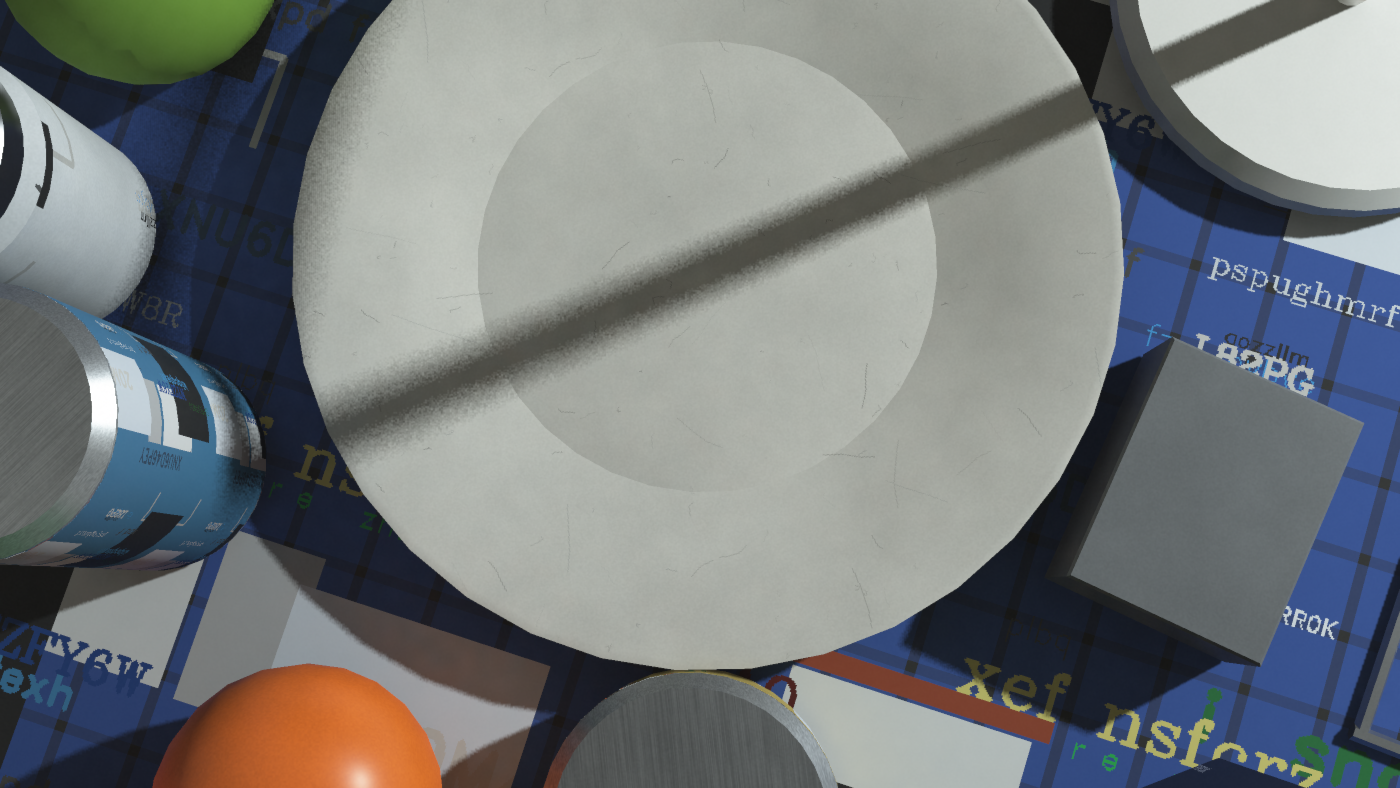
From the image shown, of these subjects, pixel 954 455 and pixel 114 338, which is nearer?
pixel 114 338

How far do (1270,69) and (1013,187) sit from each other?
0.277 ft

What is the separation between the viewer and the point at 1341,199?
1.514ft

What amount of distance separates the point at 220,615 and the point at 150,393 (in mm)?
111

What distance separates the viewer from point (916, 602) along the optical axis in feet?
1.450

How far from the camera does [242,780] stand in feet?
1.293

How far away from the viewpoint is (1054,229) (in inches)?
18.17

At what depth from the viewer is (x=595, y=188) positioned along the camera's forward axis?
0.480m

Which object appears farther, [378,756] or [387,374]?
[387,374]

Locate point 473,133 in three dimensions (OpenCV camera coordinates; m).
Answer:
(-0.070, -0.081, 0.480)

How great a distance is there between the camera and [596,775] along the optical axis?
42.7cm

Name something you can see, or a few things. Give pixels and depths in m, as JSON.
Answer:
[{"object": "box", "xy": [1205, 502], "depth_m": 0.433}, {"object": "plate", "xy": [707, 306], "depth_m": 0.474}]

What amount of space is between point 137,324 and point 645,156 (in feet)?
0.550

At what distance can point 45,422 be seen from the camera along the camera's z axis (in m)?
0.356

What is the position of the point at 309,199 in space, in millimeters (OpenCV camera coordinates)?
(-117, -58, 463)

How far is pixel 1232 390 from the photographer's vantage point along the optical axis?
436 mm

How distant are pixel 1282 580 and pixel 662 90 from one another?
23.4cm

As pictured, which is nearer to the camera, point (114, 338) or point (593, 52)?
point (114, 338)
